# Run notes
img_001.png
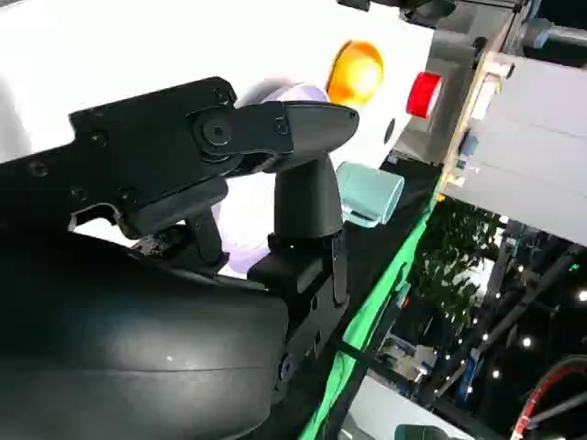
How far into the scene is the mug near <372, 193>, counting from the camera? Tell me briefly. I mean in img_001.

About 20.9 inches from the camera.

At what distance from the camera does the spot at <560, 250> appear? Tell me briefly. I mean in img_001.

The spot at <560, 250> sits about 162.6 inches away.

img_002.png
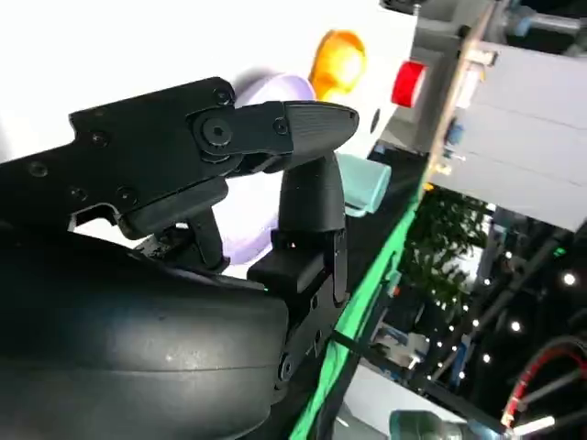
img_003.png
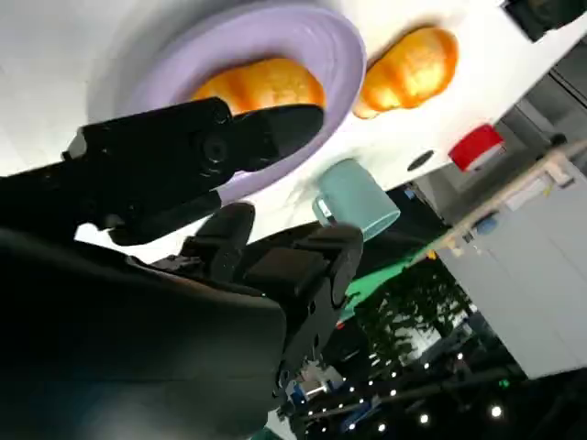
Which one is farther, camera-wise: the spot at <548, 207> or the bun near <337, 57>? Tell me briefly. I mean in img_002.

The spot at <548, 207>.

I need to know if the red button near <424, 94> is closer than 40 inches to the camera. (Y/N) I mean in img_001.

Y

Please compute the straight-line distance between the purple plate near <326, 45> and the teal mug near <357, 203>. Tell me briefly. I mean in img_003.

Just about 9.0 inches.

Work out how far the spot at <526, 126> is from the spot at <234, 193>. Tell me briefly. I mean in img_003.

Roughly 84.7 inches in a straight line.

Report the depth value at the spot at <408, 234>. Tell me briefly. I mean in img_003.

43.2 inches, roughly.

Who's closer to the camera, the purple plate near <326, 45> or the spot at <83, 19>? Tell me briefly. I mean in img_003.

The spot at <83, 19>, by the look of it.

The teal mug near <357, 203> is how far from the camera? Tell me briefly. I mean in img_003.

The camera is 17.8 inches from the teal mug near <357, 203>.

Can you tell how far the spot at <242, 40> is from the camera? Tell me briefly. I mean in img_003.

Around 8.7 inches.

